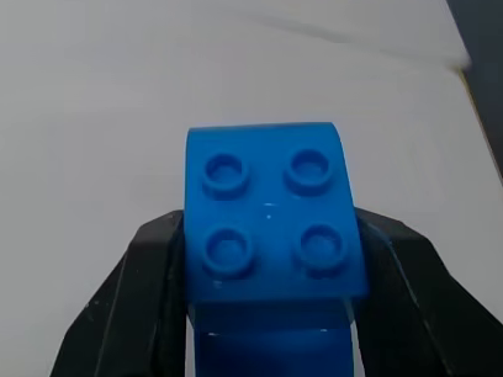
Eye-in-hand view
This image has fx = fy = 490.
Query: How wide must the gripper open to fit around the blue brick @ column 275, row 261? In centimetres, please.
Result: 3
